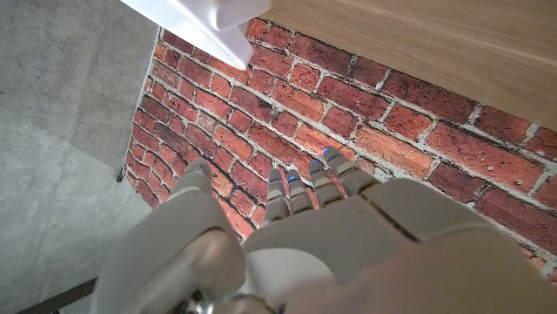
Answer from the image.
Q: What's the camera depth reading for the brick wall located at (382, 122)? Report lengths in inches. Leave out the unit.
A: 18.7
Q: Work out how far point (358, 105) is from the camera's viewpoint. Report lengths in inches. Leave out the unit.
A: 19.7
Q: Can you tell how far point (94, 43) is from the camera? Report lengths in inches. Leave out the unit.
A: 24.8
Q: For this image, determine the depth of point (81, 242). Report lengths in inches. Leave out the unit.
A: 40.2
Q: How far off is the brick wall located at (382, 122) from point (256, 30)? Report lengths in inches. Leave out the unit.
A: 18.2
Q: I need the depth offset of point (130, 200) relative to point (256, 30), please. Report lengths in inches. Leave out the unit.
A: 19.3
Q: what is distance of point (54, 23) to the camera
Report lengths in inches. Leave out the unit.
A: 21.5
